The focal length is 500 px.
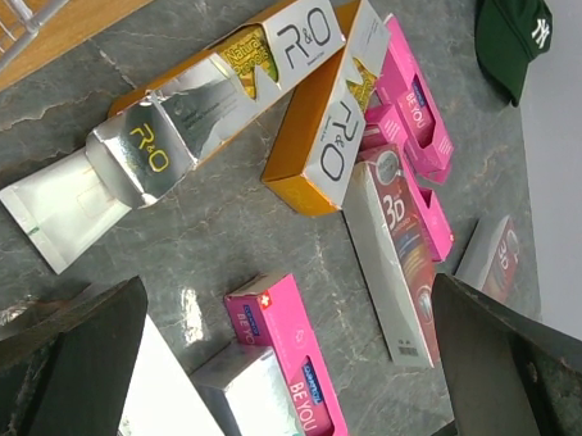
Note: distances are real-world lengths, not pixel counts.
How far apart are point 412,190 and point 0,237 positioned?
1.118ft

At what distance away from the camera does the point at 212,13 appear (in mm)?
349

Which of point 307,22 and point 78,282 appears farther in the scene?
point 307,22

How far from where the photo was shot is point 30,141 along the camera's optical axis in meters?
0.251

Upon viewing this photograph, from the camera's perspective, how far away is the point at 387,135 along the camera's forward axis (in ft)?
1.458

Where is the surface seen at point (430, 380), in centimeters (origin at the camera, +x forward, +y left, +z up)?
(51.9, -14.5, -16.9)

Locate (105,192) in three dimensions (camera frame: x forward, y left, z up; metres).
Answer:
(0.260, 0.096, 0.013)

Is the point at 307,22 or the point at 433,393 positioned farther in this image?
the point at 433,393

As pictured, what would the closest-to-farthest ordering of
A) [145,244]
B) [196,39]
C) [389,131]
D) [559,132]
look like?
[145,244] → [196,39] → [389,131] → [559,132]

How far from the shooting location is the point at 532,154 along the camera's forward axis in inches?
33.24

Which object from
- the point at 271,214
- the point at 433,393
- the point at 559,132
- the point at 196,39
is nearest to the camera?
the point at 196,39

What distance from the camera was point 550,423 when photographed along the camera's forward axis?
80 mm

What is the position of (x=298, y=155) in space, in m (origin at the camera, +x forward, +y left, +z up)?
(0.353, -0.005, 0.043)

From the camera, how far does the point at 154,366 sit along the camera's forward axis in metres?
0.245

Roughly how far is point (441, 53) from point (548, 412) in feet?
1.996

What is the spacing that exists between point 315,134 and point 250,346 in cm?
15.2

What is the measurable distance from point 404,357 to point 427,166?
20.0 centimetres

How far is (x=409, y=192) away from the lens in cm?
44.9

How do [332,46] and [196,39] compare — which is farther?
[332,46]

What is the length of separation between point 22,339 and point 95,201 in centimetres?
17.2

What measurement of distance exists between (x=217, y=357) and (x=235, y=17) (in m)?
0.238

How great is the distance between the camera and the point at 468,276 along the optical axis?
56.0 centimetres

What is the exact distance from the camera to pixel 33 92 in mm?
254
